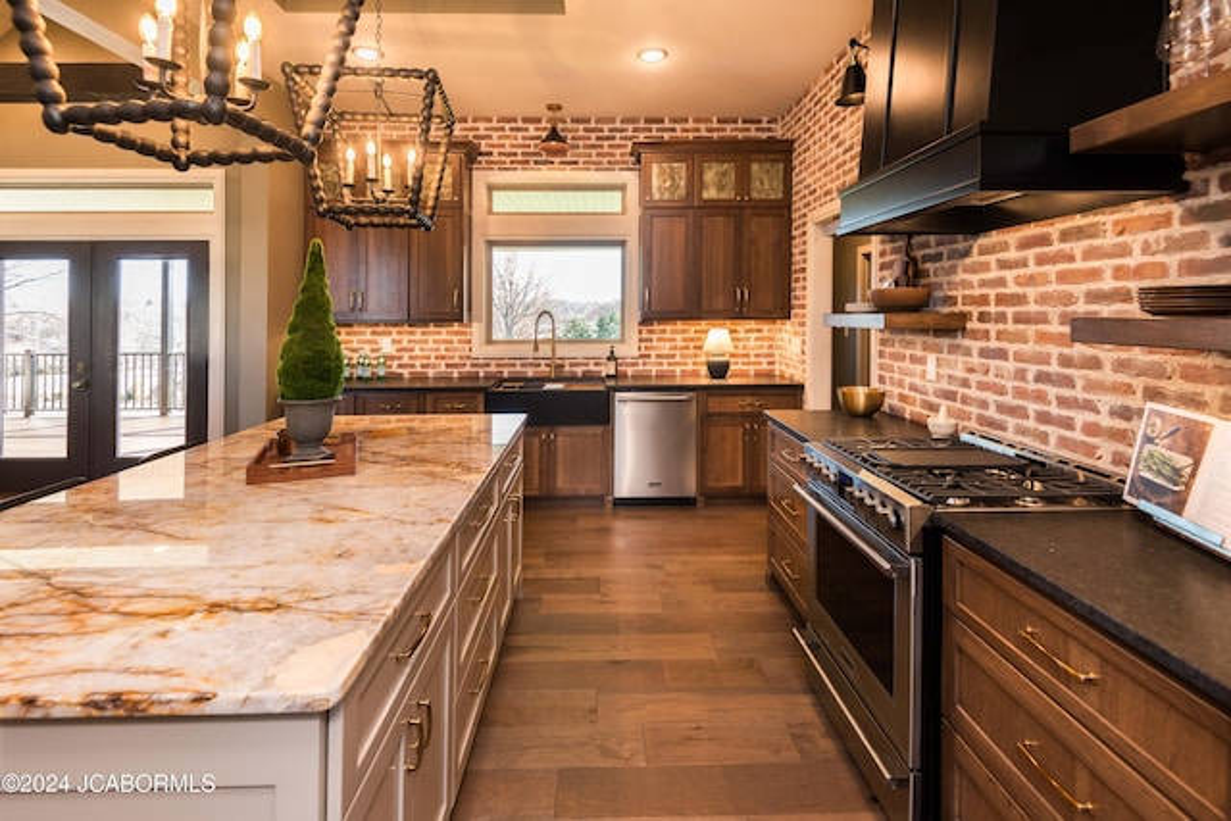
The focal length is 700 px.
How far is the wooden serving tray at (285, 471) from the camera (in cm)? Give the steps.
Edges: (247, 464), (357, 454)
Actual span: about 33.8 cm
Apparent span = sqrt((357 - 247)^2 + (464 - 454)^2) = 110 px
Depth = focal length * actual span / apparent span = 700 * 33.8 / 110 = 215.1 cm
